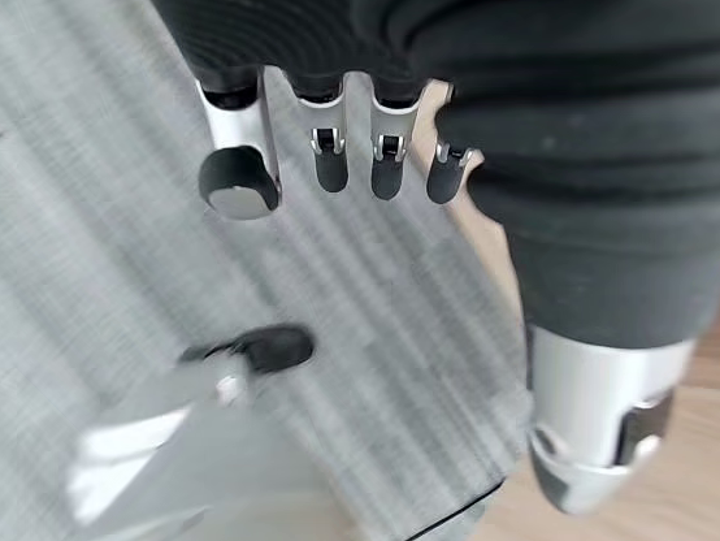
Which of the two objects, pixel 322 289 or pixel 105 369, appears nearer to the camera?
pixel 105 369

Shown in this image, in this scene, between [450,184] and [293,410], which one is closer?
[450,184]

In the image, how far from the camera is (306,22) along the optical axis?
0.069 meters

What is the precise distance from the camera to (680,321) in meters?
0.060

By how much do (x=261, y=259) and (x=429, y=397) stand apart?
1.151ft

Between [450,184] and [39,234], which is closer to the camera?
[450,184]

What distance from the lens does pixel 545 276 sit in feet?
0.218

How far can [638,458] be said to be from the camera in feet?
0.251

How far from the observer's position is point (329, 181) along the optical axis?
0.191 meters

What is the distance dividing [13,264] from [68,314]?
87 mm

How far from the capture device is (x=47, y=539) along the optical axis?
485mm

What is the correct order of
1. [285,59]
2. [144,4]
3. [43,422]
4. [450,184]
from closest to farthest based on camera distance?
[285,59] < [450,184] < [43,422] < [144,4]

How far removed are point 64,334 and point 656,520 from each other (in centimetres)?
74.6

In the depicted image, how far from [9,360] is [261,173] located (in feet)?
1.914

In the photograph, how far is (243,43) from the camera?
0.079 meters

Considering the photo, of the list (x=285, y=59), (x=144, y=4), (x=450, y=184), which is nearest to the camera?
(x=285, y=59)

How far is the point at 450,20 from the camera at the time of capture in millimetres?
55

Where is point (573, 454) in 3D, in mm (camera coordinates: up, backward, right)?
(-36, -79, 42)

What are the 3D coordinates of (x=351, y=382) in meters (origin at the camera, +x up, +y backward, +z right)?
(-0.176, -0.631, -0.013)

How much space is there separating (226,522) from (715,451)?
1.830 feet

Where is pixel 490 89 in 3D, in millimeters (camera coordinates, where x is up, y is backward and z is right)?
(25, -58, 18)

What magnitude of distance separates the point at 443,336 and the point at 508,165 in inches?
25.82

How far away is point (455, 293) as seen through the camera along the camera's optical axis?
0.714m
